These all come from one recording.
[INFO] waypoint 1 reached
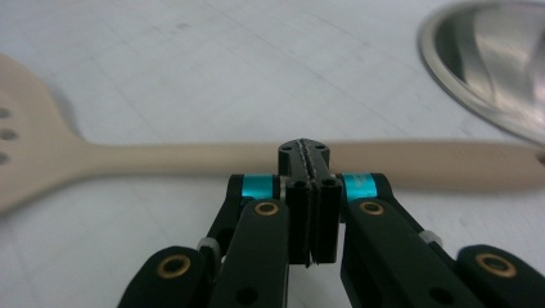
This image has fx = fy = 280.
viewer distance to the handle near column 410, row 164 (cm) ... 11
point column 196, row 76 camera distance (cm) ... 17
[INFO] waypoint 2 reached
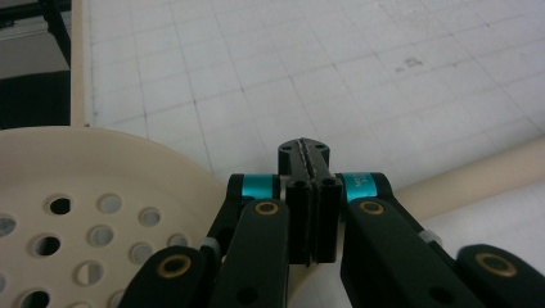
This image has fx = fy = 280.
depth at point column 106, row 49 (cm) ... 15
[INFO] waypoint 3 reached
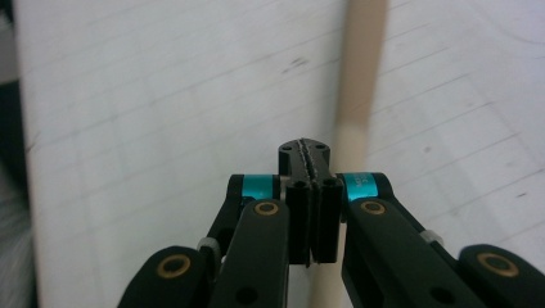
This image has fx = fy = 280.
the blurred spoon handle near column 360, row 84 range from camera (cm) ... 15
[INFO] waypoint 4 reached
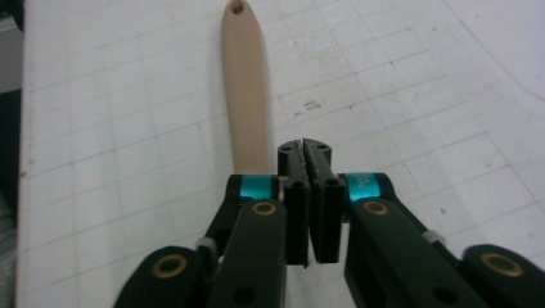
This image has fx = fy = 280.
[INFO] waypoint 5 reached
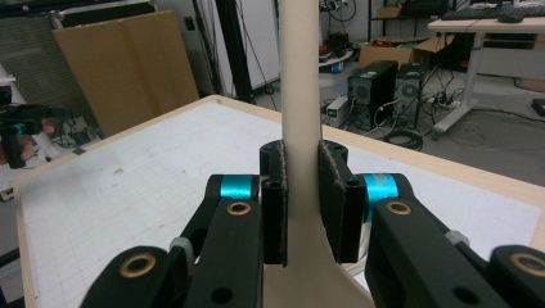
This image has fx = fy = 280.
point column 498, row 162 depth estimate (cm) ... 138
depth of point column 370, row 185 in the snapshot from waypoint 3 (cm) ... 8
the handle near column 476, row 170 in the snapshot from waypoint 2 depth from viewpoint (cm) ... 11
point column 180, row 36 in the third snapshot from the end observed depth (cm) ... 18
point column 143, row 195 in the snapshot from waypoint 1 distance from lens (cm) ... 13
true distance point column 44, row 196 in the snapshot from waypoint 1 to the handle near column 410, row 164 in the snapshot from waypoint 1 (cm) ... 16
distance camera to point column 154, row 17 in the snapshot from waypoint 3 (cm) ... 18
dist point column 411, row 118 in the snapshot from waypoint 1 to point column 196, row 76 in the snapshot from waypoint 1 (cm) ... 13
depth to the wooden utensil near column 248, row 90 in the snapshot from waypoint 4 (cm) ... 16
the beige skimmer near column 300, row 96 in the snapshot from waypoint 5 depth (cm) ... 11
